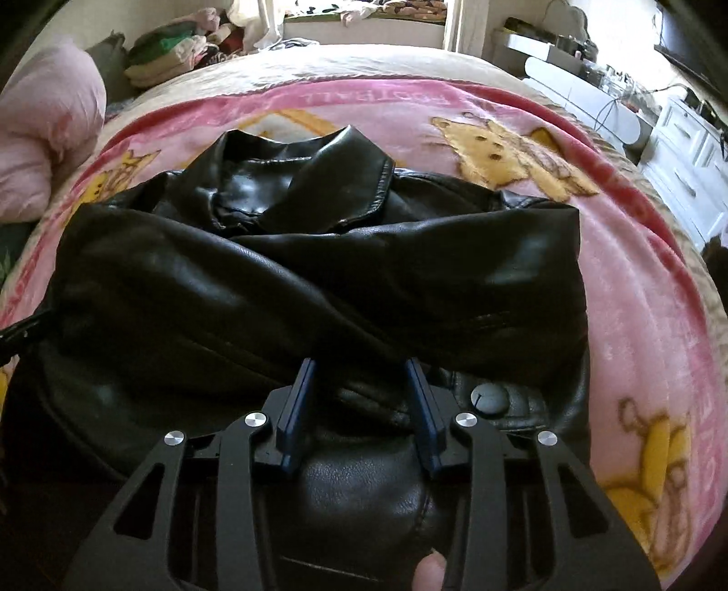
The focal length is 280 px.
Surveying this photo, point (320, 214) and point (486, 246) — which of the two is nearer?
point (486, 246)

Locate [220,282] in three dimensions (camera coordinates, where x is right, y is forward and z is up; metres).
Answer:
(-0.064, 0.115, 0.007)

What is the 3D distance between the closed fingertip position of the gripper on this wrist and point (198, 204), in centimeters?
16.5

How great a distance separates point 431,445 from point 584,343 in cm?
10.0

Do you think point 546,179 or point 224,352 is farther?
point 546,179

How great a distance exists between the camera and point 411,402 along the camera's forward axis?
0.302ft

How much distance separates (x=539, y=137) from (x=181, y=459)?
46.4 centimetres

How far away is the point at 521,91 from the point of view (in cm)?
51.1

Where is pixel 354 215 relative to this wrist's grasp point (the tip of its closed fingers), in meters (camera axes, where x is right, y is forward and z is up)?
(-0.006, 0.034, 0.087)

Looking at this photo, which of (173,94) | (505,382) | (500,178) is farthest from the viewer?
(173,94)

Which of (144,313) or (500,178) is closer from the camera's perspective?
(144,313)

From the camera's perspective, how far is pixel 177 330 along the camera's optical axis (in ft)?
0.355

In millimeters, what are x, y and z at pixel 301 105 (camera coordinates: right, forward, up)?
(-88, 332, 283)

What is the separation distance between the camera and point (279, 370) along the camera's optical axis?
10.6 centimetres

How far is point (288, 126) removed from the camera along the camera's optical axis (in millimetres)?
287

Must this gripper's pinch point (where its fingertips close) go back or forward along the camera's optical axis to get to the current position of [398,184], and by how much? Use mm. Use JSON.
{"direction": "forward", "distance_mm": 54}

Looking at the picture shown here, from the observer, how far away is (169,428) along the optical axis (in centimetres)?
9.3

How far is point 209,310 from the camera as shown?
11.0 cm

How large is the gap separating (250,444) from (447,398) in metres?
0.061

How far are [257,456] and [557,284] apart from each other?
0.443ft

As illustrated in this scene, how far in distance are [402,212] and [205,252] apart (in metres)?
0.116

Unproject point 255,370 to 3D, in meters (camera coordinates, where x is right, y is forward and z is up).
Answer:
(-0.044, 0.106, -0.029)

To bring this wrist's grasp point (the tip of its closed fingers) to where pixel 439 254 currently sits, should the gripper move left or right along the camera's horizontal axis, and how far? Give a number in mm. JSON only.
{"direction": "right", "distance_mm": 31}

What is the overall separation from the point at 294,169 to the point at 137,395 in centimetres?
20.3

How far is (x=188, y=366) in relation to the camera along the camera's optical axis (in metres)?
0.104

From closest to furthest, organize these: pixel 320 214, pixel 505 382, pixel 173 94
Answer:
pixel 505 382
pixel 320 214
pixel 173 94

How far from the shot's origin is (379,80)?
1.312 feet
